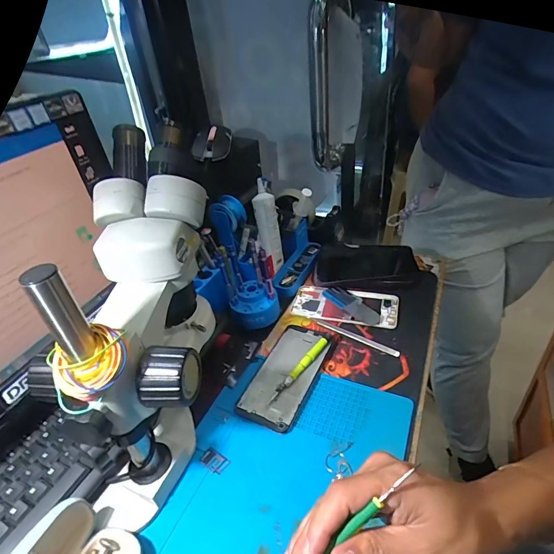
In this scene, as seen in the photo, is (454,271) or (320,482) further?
(454,271)

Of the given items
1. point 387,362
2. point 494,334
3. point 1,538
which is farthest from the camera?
point 494,334

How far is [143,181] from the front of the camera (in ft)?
1.287

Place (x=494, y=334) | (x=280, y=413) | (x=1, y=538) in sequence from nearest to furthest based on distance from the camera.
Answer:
(x=1, y=538), (x=280, y=413), (x=494, y=334)

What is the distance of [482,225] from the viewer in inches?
28.51

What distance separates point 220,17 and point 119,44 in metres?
0.184

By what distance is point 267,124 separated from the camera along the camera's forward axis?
0.737 metres

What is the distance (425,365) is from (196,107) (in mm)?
547

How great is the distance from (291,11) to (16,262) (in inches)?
20.04

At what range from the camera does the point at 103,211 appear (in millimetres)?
381

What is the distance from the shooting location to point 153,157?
0.383m

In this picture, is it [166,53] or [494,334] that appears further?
[494,334]

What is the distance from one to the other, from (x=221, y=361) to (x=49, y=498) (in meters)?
0.261

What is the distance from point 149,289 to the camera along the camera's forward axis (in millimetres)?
374

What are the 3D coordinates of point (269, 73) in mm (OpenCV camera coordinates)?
(-13, -367, 665)

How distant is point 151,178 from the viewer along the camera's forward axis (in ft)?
1.227

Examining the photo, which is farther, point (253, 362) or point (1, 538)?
point (253, 362)

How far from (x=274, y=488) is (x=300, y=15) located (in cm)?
62.6

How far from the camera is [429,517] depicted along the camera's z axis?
23.4 centimetres

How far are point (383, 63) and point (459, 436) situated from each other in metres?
1.589

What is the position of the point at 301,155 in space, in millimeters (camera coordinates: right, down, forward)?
(48, -239, 725)

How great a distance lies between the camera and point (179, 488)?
38.8 cm

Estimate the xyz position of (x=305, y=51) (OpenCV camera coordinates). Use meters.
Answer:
(0.044, -0.347, 0.569)
